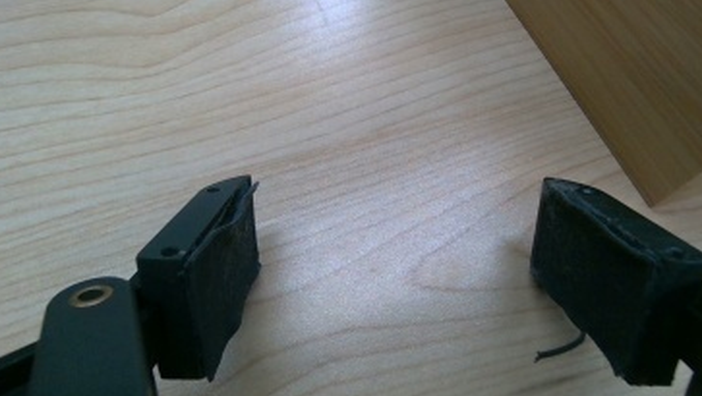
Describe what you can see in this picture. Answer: Two black gripper jaws reach in from the lower left and lower right over a pale surface with wood grain. A darker brown wooden-looking object with a straight edge fills the top right corner. Nothing is held between the jaws.
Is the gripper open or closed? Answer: The gripper is open, with a wide gap between its two jaws.
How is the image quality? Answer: Slightly grainy and soft, but clear enough to see.
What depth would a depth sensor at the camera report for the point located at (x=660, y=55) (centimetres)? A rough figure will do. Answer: 11
